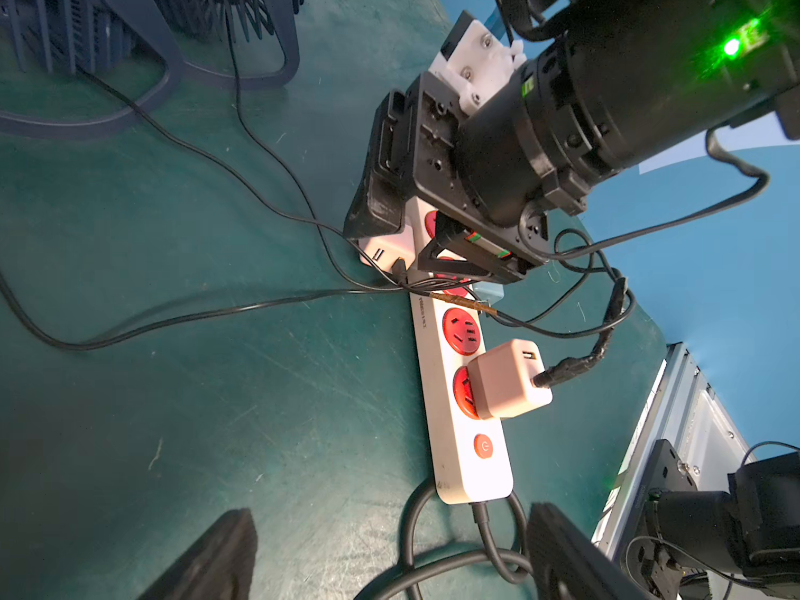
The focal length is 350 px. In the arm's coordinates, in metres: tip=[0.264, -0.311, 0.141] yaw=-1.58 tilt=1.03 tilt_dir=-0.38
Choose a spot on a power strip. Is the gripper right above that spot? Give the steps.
Power strip: at (467, 440)
Going straight down, the gripper lands at: (271, 498)
Gap right in the picture ~ 0.117 m
Gap up in the picture ~ 0.031 m
Picture right, in the arm's axes = (cos(yaw), sin(yaw)) = (cos(-1.58), sin(-1.58)) = (-0.009, -1.000)
Picture up, in the arm's axes = (-sin(yaw), cos(yaw)) = (1.000, -0.009)
Move = gap right * picture right + gap up * picture up = 0.117 * (-0.009, -1.000) + 0.031 * (1.000, -0.009) = (0.030, -0.117) m
Target = tip + move = (0.264, -0.311) + (0.030, -0.117) = (0.294, -0.428) m
Distance to move = sqrt(0.030**2 + (-0.117)**2) = 0.121 m
Lined up (within 0.02 m)? 0.121 >= 0.02, so no
